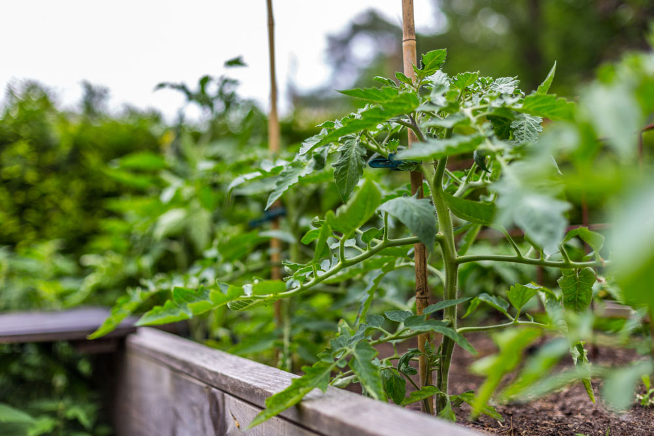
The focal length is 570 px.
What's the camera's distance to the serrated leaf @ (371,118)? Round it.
57 centimetres
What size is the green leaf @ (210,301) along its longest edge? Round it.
19 centimetres
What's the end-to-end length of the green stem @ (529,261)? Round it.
16 centimetres
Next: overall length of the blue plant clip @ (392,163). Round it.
6 centimetres
